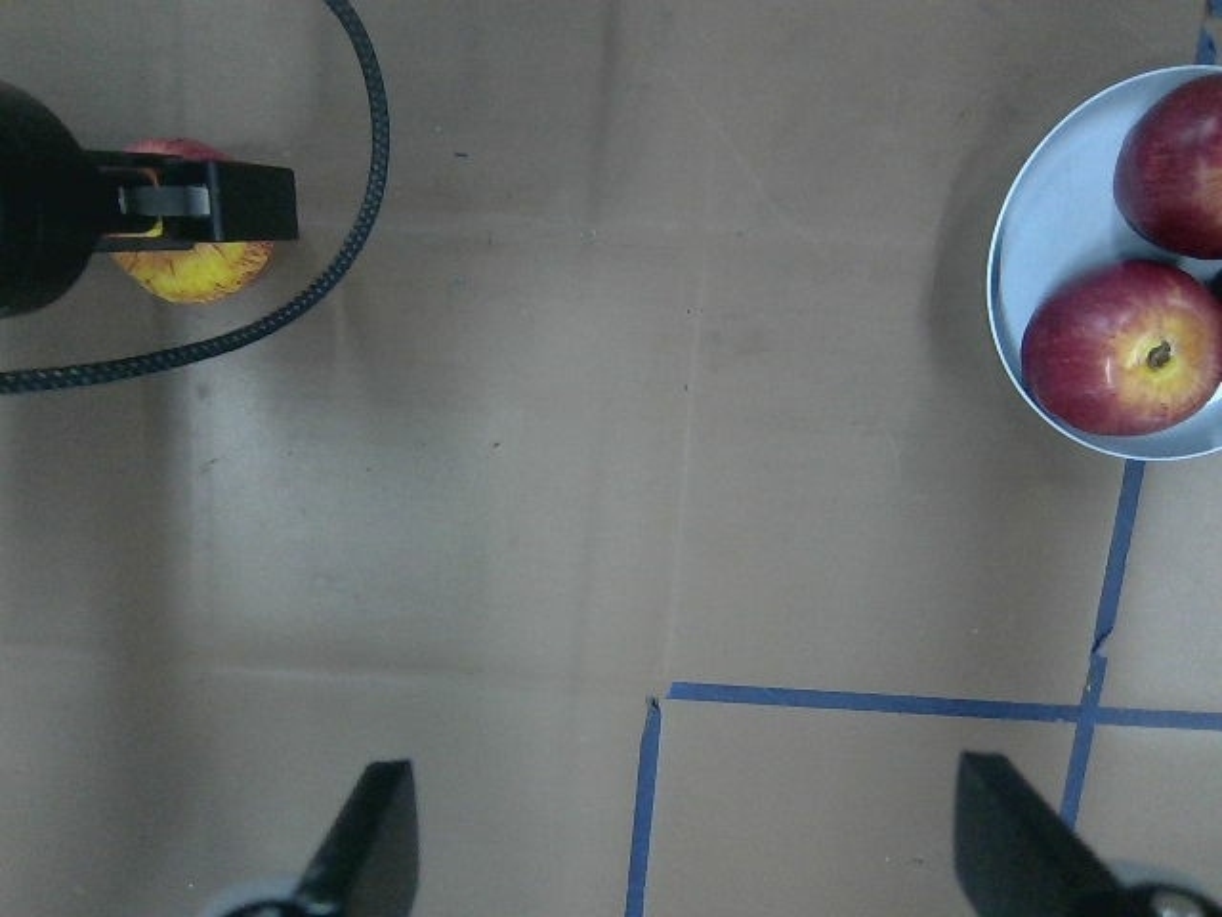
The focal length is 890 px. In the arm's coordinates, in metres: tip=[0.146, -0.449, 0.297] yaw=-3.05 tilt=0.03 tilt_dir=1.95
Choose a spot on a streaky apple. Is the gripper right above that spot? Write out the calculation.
Streaky apple: at (1121, 348)
Spot straight below the gripper: (638, 497)
Offset right in the image ≈ 0.205 m
Offset up in the image ≈ 0.072 m
Image right, in the arm's axes = (cos(yaw), sin(yaw)) = (cos(-3.05), sin(-3.05)) = (-0.996, -0.091)
Image up, in the arm's axes = (-sin(yaw), cos(yaw)) = (0.091, -0.996)
Move = offset right × image right + offset up × image up = 0.205 × (-0.996, -0.091) + 0.072 × (0.091, -0.996) = (-0.198, -0.090) m
Goal = tip + move = (0.146, -0.449) + (-0.198, -0.090) = (-0.052, -0.539) m
Length of the move = √((-0.198)² + (-0.090)²) = 0.217 m
Lined up (within 0.02 m)? 0.217 ≥ 0.02, so no
